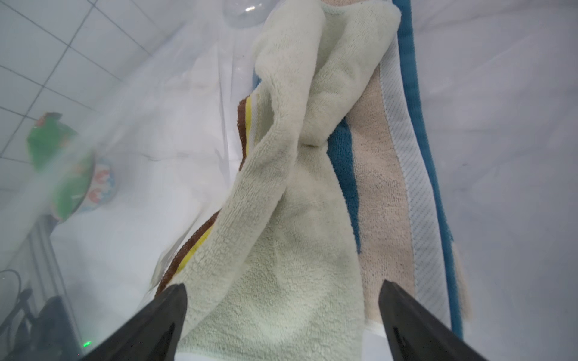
the blue cloth near (416, 104) side-to-side offset: Right: 5.2 inches.
sideways offset of the cream fleece towel near (247, 325) from fingertips: Left: 1.1 inches.
